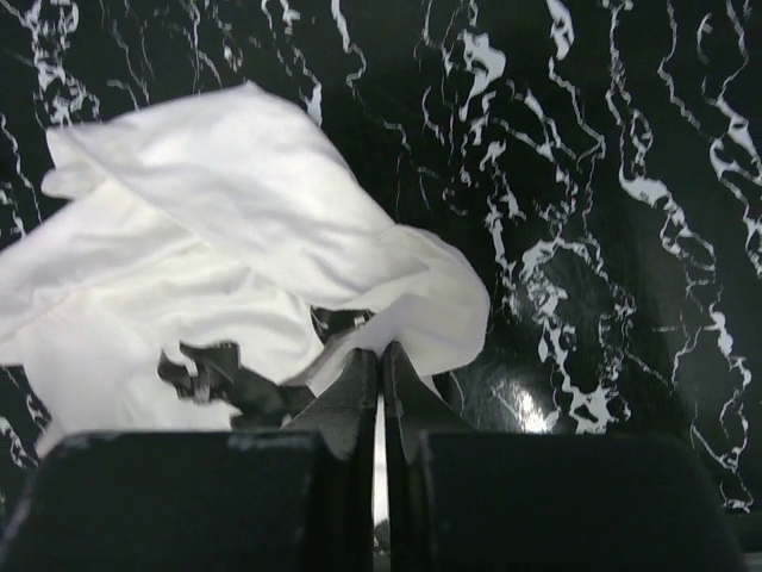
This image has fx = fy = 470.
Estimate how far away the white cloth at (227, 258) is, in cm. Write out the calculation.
Real size ≈ 21.2 cm
Endpoints: (190, 97), (253, 370)
Apparent size = sqrt((253 - 190)^2 + (370 - 97)^2) = 280 px
Distance = focal length * real size / apparent size = 470 * 21.2 / 280 = 35.6 cm
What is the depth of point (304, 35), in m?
0.34
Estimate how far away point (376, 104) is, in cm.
33.7
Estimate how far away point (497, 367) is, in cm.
34.0
